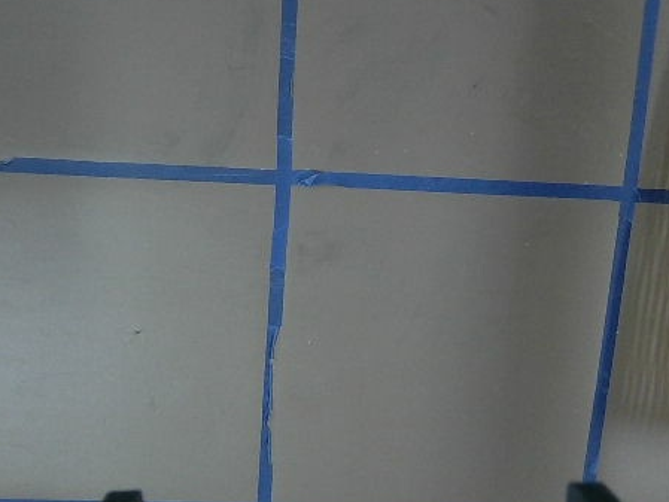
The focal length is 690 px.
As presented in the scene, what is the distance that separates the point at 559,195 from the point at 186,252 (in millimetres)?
256

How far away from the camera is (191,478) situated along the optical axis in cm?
48.8

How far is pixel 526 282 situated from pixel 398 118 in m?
0.145

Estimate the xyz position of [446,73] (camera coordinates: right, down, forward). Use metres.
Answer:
(0.073, -0.116, 0.457)

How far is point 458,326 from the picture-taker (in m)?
0.490

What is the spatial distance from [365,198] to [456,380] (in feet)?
0.480

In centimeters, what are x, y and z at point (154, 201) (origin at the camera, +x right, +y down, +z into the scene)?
(-11.9, -3.2, 45.1)

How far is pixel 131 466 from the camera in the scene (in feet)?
1.582

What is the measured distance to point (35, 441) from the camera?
0.471 m

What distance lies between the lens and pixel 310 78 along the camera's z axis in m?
0.448

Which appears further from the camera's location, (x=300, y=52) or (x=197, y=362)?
(x=197, y=362)

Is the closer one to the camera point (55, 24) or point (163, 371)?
point (55, 24)

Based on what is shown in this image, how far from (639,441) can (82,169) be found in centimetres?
44.0

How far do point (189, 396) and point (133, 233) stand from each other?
12.1 cm

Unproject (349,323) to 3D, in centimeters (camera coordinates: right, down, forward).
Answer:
(1.0, 5.1, 48.1)

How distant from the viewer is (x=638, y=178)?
0.485 meters

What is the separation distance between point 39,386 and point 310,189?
9.01 inches

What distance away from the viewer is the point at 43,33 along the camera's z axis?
425mm

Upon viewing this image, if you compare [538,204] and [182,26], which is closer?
[182,26]

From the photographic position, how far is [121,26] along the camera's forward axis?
16.91 inches

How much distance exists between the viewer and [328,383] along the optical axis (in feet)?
1.597
